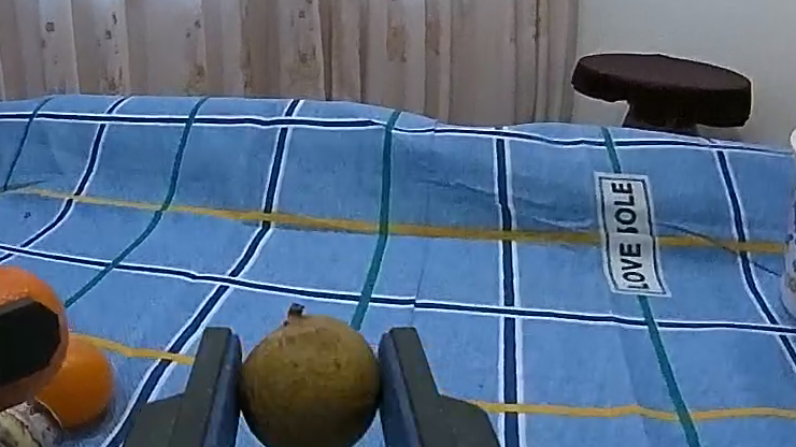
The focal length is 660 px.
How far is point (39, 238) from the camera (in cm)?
43.0
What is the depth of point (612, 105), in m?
2.210
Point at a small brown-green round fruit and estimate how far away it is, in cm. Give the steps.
Location: (310, 379)
Endpoints: (261, 442), (360, 335)
Span in pixels = √((360 - 261)² + (442 - 335)²) = 146 px
Physical span ≈ 2.6 cm
Depth = focal length · physical span / span in pixels = 660 · 2.6 / 146 = 11.8 cm
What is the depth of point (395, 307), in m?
0.335
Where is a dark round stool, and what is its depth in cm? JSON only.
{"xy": [674, 94], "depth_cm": 172.5}
